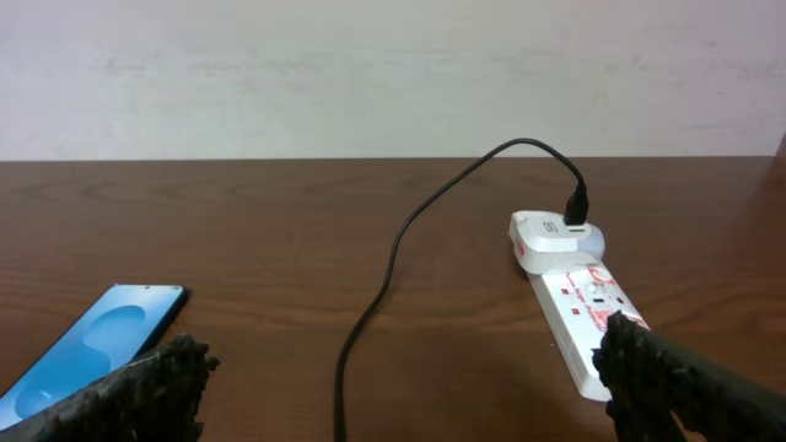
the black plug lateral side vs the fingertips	right
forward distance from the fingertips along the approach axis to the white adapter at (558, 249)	21 centimeters
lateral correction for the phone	left
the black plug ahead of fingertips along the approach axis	23 centimeters
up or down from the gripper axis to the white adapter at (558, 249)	down
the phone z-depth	31 centimeters
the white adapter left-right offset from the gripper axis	right by 14 centimeters
